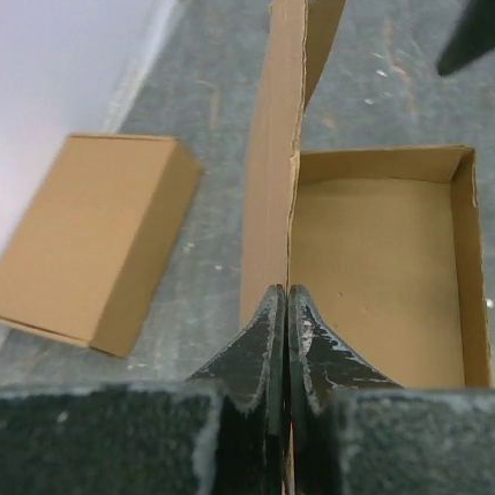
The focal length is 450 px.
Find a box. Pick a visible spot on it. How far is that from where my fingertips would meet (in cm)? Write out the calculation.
Where the fingertips would meet: pixel (282, 294), depth ≈ 14.9 cm
Box: pixel (76, 276), depth ≈ 49.7 cm
Forward = object depth - fingertip depth = 49.7 - 14.9 = 34.8 cm
Right of the fingertips ≈ -23.4 cm
Down from the fingertips ≈ 2.6 cm
Straight-line distance = sqrt(forward^2 + right^2 + down^2) = sqrt(34.8^2 + (-23.4)^2 + 2.6^2) = 42.0 cm
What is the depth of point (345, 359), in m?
0.09
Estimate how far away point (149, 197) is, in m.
0.52
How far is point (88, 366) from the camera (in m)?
0.52
